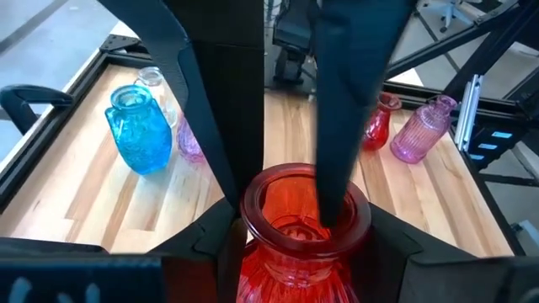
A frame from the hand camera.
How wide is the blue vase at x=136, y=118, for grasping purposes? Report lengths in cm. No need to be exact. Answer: 7 cm
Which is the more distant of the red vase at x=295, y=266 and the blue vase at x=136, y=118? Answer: the blue vase
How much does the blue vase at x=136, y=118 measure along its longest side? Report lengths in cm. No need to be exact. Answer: 13 cm
